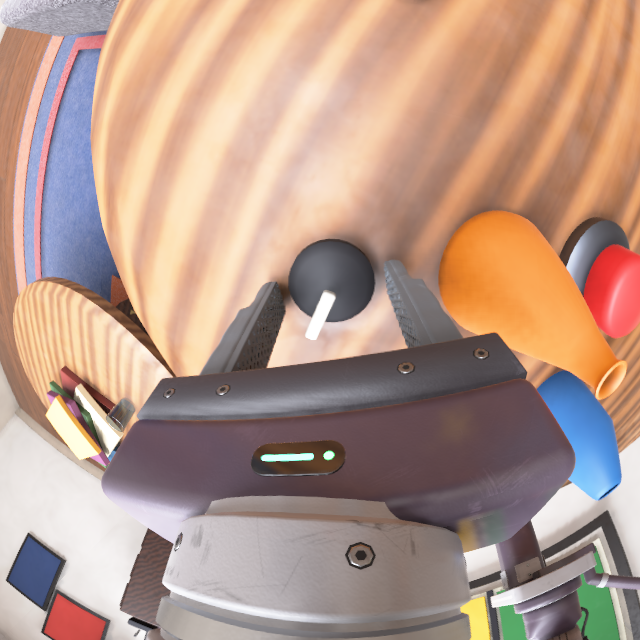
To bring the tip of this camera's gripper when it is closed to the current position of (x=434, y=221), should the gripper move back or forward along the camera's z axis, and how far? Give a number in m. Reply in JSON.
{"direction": "back", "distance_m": 0.022}

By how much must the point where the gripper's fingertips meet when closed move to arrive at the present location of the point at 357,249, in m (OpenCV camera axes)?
(0.014, -0.021, -0.018)

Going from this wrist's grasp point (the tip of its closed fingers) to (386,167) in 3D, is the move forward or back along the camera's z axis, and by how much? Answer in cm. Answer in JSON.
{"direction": "back", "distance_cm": 3.6}

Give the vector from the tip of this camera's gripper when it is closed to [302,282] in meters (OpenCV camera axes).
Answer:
(-0.019, -0.001, -0.013)

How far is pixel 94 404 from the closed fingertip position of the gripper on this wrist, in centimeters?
91.5

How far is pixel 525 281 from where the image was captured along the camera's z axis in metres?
0.112

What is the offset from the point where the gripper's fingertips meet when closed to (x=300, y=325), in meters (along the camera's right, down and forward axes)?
(-0.023, 0.026, 0.021)

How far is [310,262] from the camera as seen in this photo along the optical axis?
0.542 feet

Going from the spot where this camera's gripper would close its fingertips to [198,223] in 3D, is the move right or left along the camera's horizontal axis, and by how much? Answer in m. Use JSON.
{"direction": "left", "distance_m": 0.092}

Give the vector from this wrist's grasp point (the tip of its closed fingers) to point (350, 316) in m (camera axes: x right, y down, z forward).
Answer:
(0.012, 0.019, 0.000)

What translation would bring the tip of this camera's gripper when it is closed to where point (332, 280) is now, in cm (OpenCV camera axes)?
(-0.1, -0.2, -1.6)

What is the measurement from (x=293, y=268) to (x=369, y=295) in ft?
0.168

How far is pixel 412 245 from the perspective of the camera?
0.171 metres

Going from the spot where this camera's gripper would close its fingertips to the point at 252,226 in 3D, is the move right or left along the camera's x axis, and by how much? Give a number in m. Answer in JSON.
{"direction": "left", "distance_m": 0.053}

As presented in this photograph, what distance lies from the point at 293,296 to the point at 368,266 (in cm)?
5.2

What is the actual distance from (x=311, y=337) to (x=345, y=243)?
0.063 meters

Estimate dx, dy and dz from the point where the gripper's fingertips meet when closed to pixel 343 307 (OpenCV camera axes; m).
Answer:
(0.006, 0.014, -0.007)

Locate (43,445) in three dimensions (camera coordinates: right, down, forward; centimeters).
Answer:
(-339.6, 154.1, 197.7)

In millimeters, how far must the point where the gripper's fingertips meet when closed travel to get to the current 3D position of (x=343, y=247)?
30

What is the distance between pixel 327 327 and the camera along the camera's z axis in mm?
205
